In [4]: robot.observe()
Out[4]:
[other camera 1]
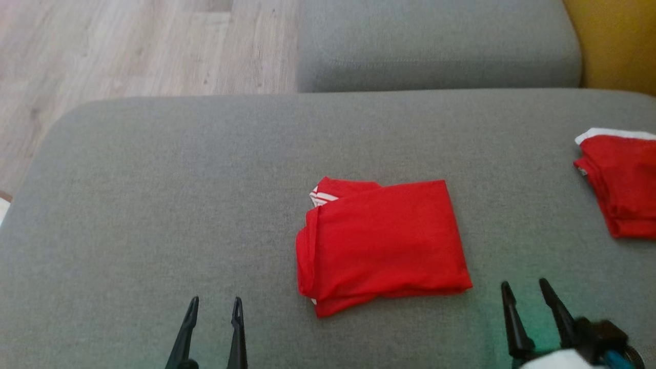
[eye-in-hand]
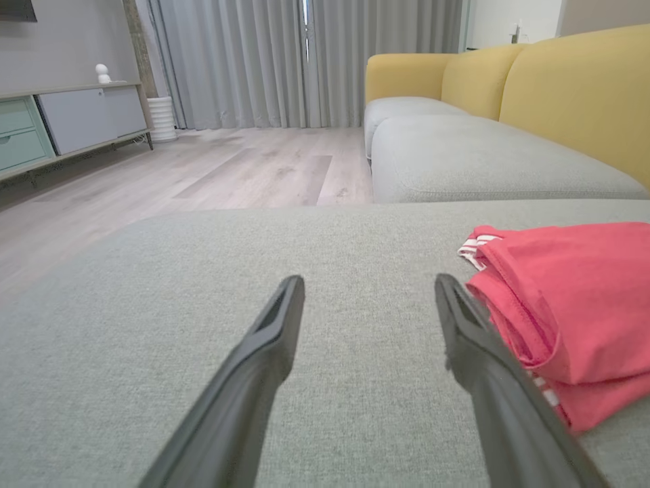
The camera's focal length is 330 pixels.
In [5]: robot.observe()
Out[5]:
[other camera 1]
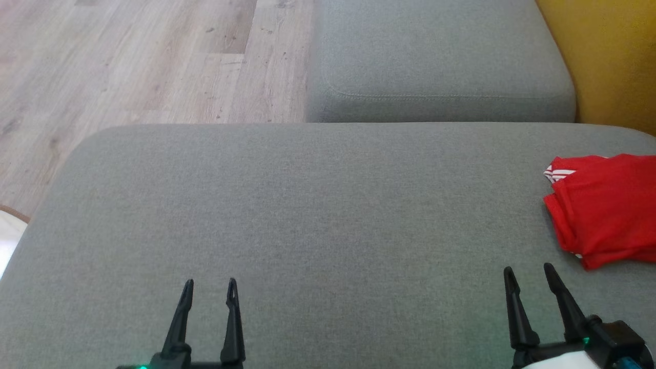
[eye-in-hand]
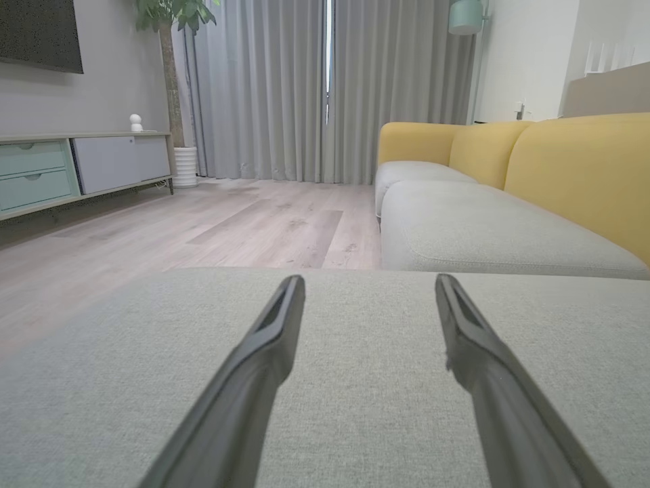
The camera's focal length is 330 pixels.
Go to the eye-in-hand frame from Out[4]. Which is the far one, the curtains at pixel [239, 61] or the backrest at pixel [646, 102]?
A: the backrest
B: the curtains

B

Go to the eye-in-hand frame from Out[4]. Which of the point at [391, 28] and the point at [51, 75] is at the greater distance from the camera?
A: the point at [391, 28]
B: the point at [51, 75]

A

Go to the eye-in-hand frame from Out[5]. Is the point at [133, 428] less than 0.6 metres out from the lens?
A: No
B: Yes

B

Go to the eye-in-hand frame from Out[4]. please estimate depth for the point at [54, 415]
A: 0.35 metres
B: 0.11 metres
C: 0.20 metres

C

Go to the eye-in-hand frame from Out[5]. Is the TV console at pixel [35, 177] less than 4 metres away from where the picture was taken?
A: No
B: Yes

B

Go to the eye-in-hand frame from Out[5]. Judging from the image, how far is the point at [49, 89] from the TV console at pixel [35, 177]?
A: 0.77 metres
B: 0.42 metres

A

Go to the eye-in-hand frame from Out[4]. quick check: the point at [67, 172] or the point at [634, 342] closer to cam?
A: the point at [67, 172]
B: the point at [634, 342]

B

